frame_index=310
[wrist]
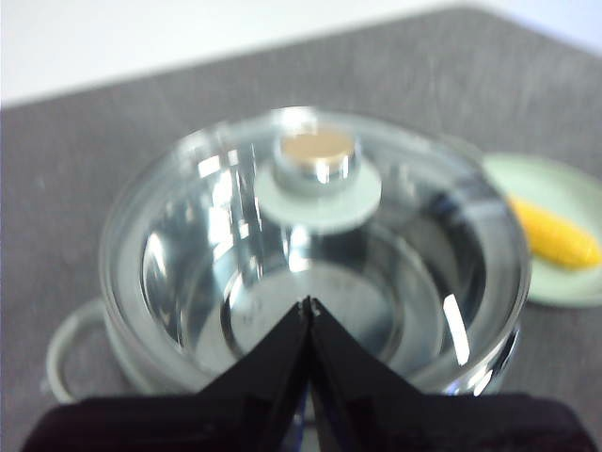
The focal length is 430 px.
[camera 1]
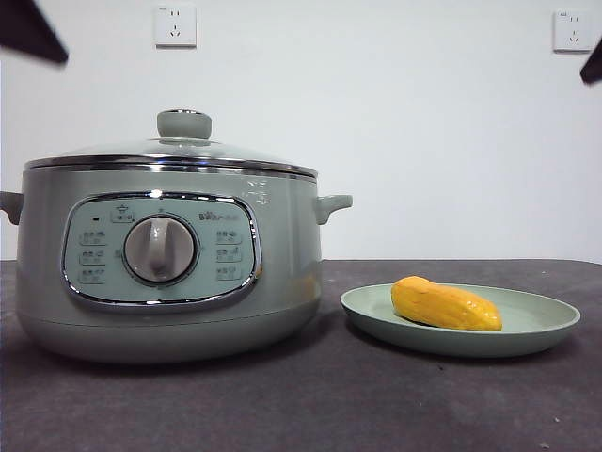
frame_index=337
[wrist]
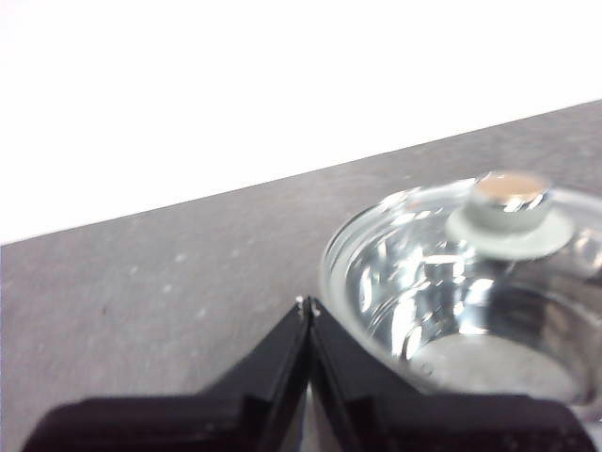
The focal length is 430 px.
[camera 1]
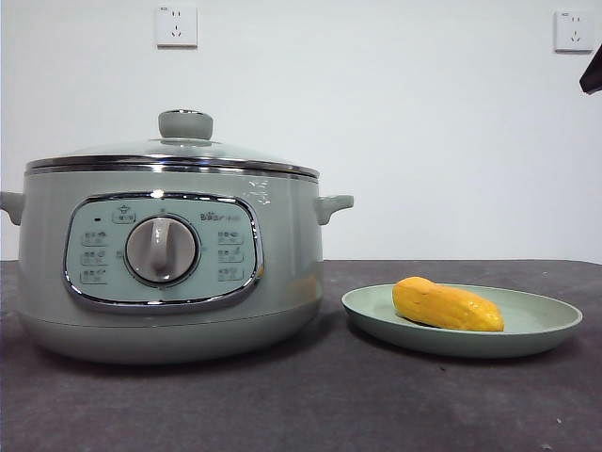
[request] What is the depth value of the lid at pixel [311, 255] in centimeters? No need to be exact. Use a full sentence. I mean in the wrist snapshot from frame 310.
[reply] Measured from the camera, the lid at pixel [311, 255] is 36 centimeters away.
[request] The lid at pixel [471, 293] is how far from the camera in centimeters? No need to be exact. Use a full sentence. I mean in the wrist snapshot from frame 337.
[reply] The distance between the camera and the lid at pixel [471, 293] comes out to 37 centimeters.
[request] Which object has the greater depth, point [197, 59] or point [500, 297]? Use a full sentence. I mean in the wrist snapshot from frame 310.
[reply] Comparing how far point [197, 59] and point [500, 297] are from the camera, the farther is point [197, 59].
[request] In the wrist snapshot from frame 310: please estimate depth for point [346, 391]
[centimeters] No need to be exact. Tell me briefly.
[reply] Point [346, 391] lies at roughly 8 centimeters from the camera.
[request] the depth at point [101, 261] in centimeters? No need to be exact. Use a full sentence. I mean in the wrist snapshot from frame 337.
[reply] By my estimate, point [101, 261] is 61 centimeters from the camera.
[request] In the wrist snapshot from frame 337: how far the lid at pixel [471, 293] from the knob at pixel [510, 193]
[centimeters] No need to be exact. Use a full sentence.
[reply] Between the lid at pixel [471, 293] and the knob at pixel [510, 193], the distance is 16 centimeters.
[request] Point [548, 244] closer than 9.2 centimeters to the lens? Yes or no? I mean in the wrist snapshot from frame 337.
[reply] no
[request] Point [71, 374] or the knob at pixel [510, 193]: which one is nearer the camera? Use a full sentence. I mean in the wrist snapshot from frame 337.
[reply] Between point [71, 374] and the knob at pixel [510, 193], the one that comes first in depth is the knob at pixel [510, 193].
